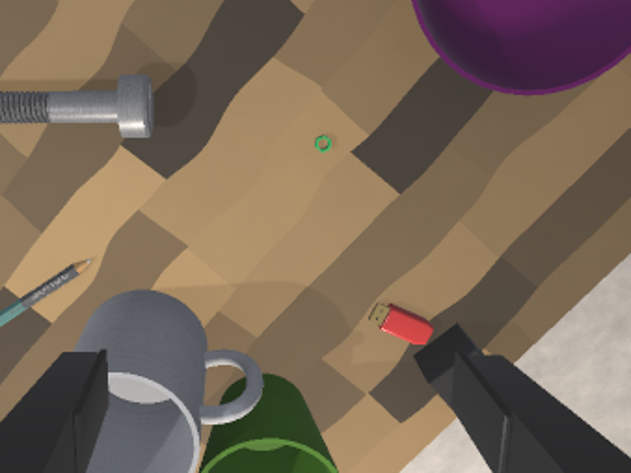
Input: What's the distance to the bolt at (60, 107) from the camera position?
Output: I'd say 358 mm.
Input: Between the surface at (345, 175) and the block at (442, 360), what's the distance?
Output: About 137 mm apart.
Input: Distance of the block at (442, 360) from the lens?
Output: 443 mm from the camera.
